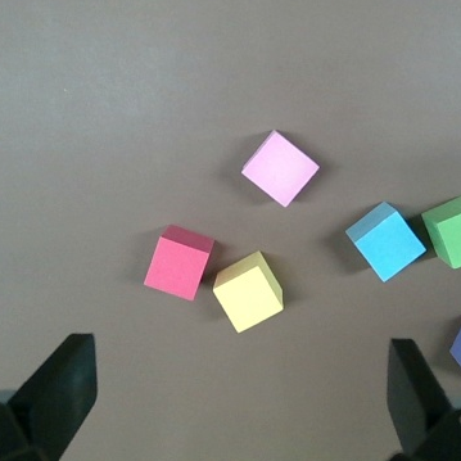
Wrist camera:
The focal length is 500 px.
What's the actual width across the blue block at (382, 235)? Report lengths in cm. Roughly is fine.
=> 6
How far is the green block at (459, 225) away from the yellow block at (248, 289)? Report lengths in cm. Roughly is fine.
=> 25
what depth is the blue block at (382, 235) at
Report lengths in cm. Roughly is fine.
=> 56
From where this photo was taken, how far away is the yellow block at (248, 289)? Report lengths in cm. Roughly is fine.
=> 56
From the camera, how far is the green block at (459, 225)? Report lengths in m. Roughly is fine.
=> 0.56
